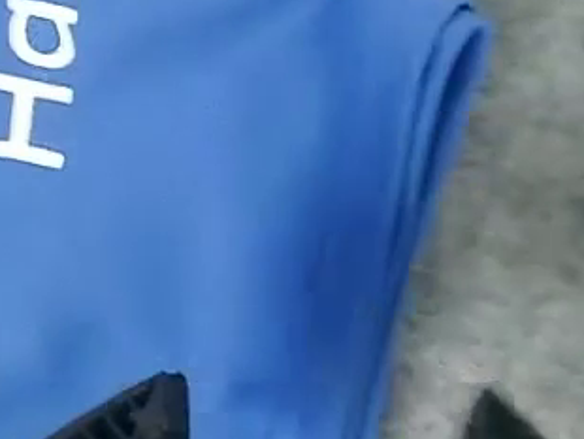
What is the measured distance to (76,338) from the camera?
18.1cm

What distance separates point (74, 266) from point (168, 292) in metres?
0.021

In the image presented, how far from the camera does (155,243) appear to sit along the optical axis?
0.182 m

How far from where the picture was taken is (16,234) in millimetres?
180

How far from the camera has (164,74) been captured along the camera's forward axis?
0.179 metres

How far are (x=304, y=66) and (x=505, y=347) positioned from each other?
3.08 inches

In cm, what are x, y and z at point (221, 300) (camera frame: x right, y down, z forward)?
(-1.5, 1.7, 18.2)

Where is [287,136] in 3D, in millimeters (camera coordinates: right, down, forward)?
(-1, -18, 182)

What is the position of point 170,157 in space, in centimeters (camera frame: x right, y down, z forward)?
(-2.6, -1.3, 18.1)

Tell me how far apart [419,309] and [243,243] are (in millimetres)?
44

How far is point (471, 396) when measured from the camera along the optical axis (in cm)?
19.6

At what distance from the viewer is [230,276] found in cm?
18.2

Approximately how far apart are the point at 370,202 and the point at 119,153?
0.054 metres

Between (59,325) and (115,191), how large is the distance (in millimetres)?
32

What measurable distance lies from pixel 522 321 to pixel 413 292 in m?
0.026

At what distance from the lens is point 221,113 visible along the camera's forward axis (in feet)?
0.592

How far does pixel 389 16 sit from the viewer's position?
0.180 metres

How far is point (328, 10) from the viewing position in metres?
0.180
